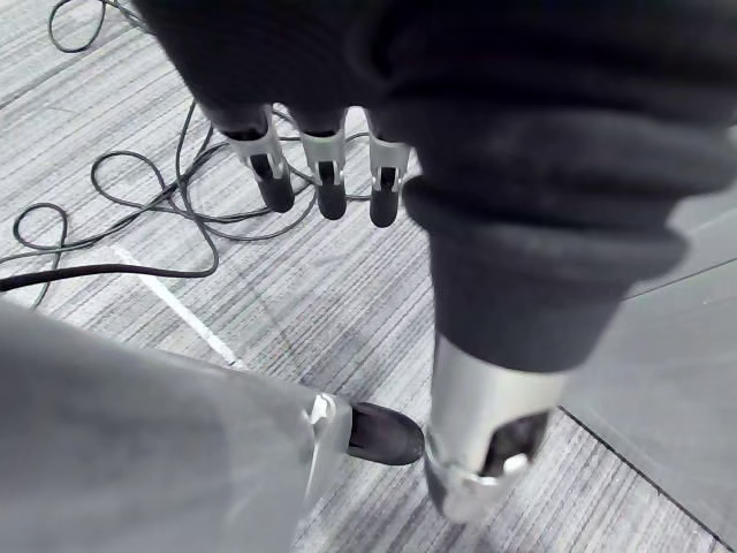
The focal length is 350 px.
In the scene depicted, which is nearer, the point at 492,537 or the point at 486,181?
the point at 486,181

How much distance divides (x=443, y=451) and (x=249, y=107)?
8.5 centimetres

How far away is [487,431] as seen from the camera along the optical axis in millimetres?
70

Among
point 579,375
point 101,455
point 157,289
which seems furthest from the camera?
point 157,289

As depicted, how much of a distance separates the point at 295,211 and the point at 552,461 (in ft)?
1.773

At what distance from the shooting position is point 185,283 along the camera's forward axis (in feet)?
1.716

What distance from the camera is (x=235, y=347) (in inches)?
19.80

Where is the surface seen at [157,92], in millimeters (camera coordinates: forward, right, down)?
(612, -386, -335)

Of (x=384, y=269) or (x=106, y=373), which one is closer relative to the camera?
(x=106, y=373)

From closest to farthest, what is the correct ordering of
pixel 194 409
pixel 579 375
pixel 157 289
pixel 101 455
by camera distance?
pixel 101 455, pixel 194 409, pixel 579 375, pixel 157 289

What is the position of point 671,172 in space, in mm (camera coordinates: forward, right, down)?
(46, 38, -15)

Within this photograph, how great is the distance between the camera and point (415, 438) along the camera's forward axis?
46.7 cm

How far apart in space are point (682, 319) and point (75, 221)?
0.735 meters

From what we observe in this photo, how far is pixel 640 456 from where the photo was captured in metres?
0.454

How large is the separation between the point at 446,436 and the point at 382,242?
1.685 feet

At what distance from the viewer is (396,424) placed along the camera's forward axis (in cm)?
46.2

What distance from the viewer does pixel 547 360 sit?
0.061 m

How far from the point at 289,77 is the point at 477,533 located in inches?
21.98

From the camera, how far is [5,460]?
99 mm

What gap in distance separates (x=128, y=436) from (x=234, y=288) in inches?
16.39

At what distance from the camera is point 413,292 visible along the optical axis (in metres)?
0.559

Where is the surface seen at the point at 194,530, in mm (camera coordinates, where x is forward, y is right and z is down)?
(153, -81, 107)

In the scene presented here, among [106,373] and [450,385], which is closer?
[450,385]
